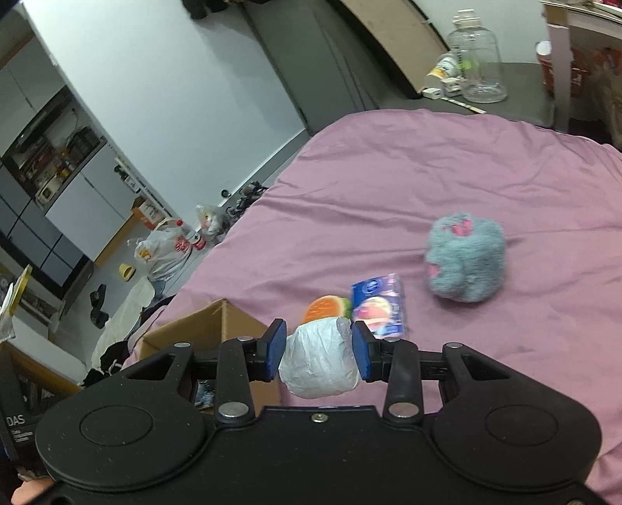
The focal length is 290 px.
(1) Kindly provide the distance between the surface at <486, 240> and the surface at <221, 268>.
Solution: 399 mm
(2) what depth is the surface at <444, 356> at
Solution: 84 mm
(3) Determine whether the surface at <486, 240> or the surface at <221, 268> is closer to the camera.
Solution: the surface at <486, 240>
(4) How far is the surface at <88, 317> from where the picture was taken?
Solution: 1619 mm
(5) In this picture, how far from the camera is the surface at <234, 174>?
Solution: 1429 mm
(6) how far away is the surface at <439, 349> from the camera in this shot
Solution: 242 mm
